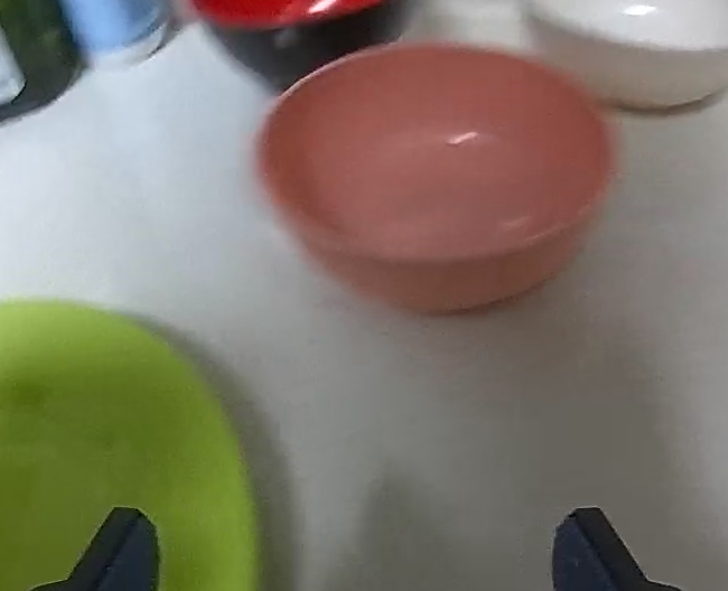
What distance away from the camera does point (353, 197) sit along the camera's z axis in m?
0.278

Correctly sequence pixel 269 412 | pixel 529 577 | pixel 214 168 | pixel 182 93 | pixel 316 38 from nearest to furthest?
1. pixel 529 577
2. pixel 269 412
3. pixel 316 38
4. pixel 214 168
5. pixel 182 93

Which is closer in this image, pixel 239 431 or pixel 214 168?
pixel 239 431

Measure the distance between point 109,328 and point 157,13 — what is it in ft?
0.843

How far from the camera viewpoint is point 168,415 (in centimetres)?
21.5

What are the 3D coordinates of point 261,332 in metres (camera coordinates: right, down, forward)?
(-0.038, 0.014, 0.258)

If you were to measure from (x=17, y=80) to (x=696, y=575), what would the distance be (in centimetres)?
42.6

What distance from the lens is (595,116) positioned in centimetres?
24.4

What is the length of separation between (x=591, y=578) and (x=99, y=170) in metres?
0.321

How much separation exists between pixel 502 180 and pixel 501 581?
0.519 feet

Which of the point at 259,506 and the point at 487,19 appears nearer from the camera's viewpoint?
the point at 259,506

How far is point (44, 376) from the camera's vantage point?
0.786ft

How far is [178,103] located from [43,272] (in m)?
0.133

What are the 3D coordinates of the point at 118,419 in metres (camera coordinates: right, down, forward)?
(-0.084, 0.042, 0.223)

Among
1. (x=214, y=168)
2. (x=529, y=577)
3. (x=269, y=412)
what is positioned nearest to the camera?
(x=529, y=577)

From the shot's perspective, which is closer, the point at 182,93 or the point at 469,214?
the point at 469,214

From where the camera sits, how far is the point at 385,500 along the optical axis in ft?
0.686

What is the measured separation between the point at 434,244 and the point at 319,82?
0.082 meters

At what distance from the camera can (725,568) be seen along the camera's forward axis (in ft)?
0.590

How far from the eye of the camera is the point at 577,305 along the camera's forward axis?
252mm

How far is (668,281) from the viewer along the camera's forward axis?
0.837ft

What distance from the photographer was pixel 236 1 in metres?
0.359

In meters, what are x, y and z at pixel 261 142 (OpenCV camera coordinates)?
(-0.037, -0.056, 0.246)
